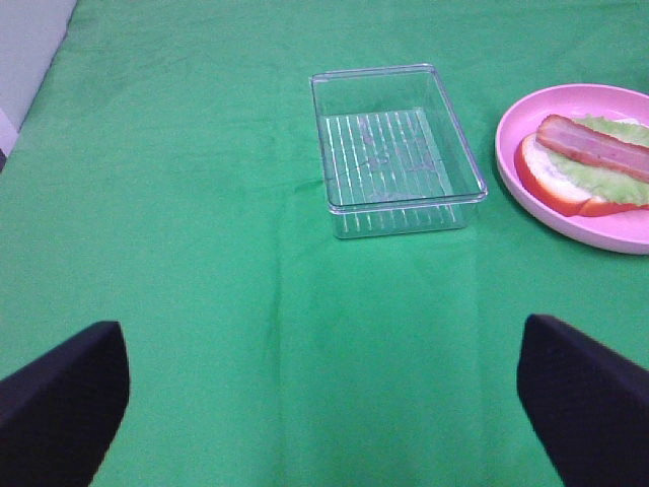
<question>What is the depth value of the point at x=412, y=167 (inches)? Answer in JSON.</question>
<answer>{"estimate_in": 19.7}</answer>
<question>camera distance: the point at x=67, y=18 less than the point at x=640, y=444? Answer in JSON.</question>
<answer>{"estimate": false}</answer>
<question>Estimate the camera's range to the point at x=354, y=149. I need it in inches. Answer in JSON.</question>
<answer>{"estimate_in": 20.5}</answer>
<question>Given 6.4in, is the point at x=176, y=437 nearer the camera than that? Answer in JSON.</question>
<answer>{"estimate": false}</answer>
<question>What's farther from the viewpoint: the point at x=66, y=63 or the point at x=384, y=141? Answer in JSON.</question>
<answer>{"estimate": "point at x=66, y=63"}</answer>
<question>How far is the point at x=67, y=18 to the point at x=412, y=167 (inches)? Answer in JSON.</question>
<answer>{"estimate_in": 20.6}</answer>
